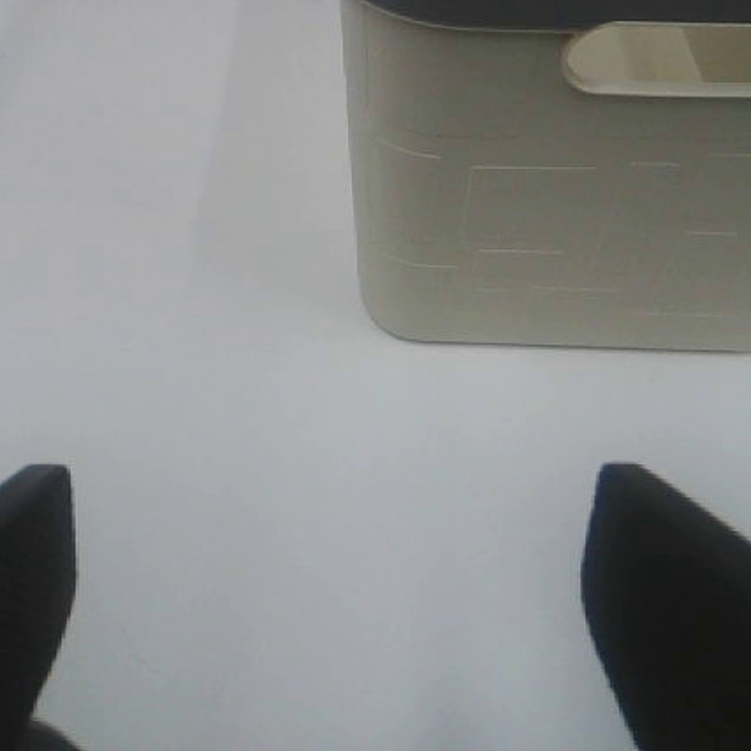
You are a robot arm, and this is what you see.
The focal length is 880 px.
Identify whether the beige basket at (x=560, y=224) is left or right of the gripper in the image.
right
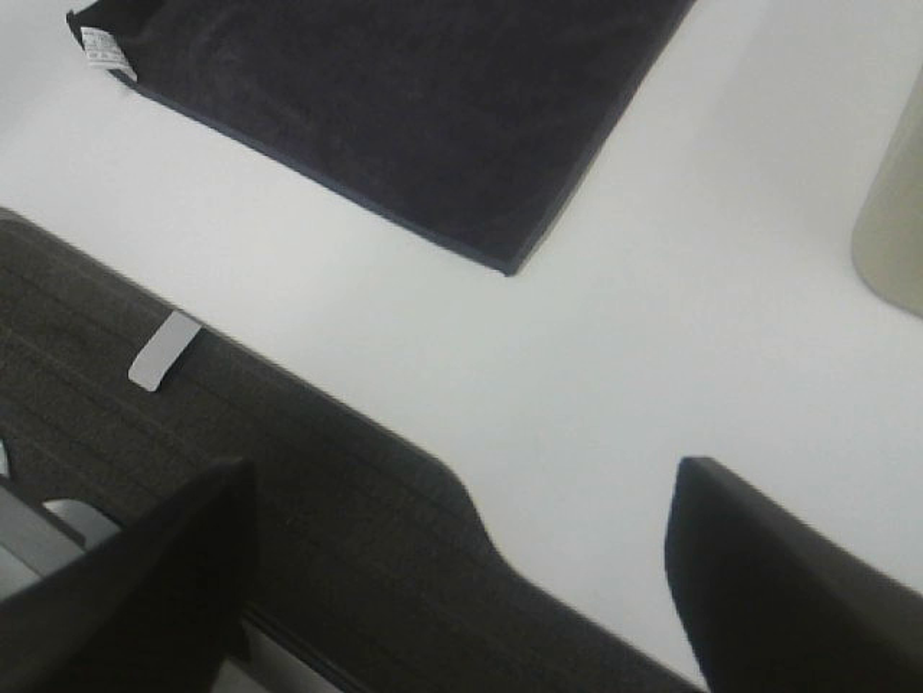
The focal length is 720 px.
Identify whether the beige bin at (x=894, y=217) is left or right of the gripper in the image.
right
